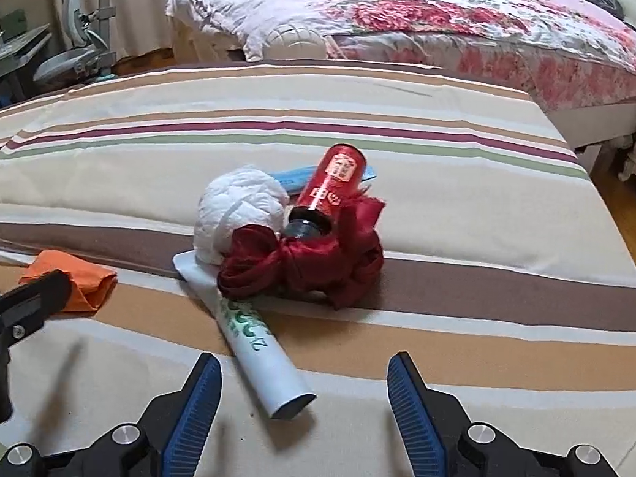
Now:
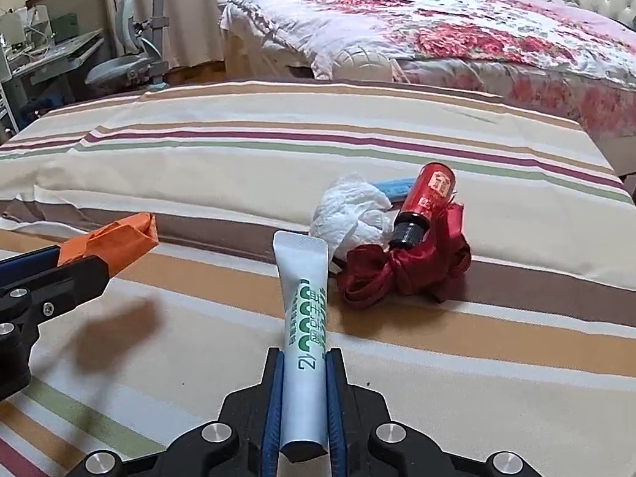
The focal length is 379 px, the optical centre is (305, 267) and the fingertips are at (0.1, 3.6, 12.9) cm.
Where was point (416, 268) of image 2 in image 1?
[311, 263]
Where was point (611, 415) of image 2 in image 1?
[556, 440]
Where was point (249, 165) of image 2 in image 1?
[152, 162]
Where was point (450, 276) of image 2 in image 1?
[355, 279]
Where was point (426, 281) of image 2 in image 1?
[322, 280]
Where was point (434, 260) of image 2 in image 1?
[334, 256]
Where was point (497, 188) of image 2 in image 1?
[422, 169]
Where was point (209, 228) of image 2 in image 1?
[102, 238]
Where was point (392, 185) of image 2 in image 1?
[297, 174]
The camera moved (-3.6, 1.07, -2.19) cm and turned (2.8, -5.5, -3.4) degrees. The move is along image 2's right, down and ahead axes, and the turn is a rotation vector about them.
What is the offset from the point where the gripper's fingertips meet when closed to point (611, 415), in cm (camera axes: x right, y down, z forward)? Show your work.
Same point in image 1: (556, 440)
Lens distortion: noticeable, but triangulation still works here
With the camera's turn undone = (556, 440) rotated by (-2.8, 5.5, 3.4) degrees = (607, 494)
Disparity in y = 494 - 415 = 79 px
Pixels from centre = 494 - 267 = 227 px
Depth = (focal length · move down - pixels from centre · move ahead) / disparity = (379 · 1.07 - 227 · (-2.19)) / 79 = (405.53 - (-497.13)) / 79 = 902.66 / 79 = 11.4 cm
Right of the camera ≈ 13.2 cm
Down from the camera ≈ 6.4 cm
From the fingertips = (right, down, depth) - fingertips = (13.2, 6.4, 11.4) - (0.1, 3.6, 12.9) = (13.1, 2.8, -1.5) cm
Would closing now pinch that exact spot? no
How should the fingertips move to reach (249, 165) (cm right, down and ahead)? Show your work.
Same point in image 1: (152, 162)
Lens distortion: too large to triangulate
Depth ≈ 27.5 cm
Right of the camera ≈ -4.3 cm
Down from the camera ≈ -7.7 cm
From the fingertips = (right, down, depth) - fingertips = (-4.3, -7.7, 27.5) - (0.1, 3.6, 12.9) = (-4.4, -11.3, 14.6) cm
Would closing now pinch that exact spot? no
